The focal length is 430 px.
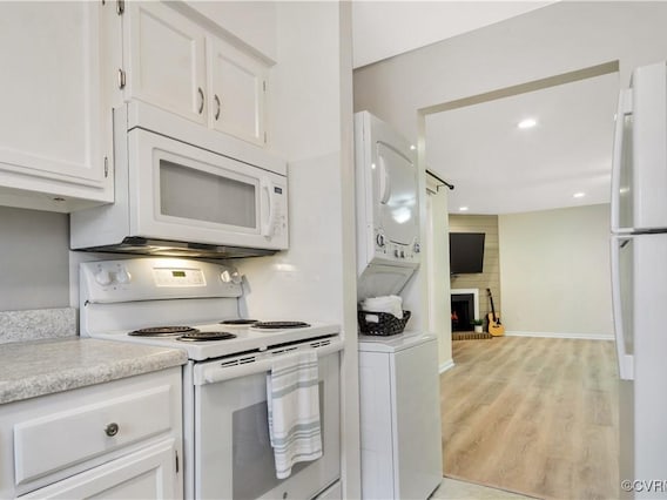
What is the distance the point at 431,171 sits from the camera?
506cm

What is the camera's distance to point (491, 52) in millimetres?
2380

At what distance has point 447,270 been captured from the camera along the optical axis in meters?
5.53

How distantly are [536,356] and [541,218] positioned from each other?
10.2 ft

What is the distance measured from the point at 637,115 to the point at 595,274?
25.1ft

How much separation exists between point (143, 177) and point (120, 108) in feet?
0.83

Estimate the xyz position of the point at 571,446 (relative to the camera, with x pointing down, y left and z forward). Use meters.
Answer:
(1.30, -1.56, 2.89)

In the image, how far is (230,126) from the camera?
1766mm

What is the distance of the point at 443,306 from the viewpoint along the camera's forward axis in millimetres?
5306

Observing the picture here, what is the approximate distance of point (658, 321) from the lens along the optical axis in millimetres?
1217

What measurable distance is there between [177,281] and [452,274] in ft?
23.9

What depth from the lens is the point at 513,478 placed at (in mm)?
2450

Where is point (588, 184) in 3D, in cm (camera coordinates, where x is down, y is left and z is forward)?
(-93, -363, 624)

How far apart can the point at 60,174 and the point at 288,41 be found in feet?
3.97

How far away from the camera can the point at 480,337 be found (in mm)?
8022

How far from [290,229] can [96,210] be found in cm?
79

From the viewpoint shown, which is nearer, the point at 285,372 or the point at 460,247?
the point at 285,372

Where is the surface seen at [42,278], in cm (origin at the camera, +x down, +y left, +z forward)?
(10, 100, 145)

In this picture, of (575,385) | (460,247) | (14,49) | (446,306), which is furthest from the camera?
(460,247)

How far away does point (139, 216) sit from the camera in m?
1.33

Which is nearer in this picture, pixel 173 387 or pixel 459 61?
pixel 173 387

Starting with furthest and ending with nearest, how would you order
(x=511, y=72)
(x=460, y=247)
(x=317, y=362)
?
(x=460, y=247)
(x=511, y=72)
(x=317, y=362)

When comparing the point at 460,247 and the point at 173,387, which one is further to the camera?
the point at 460,247
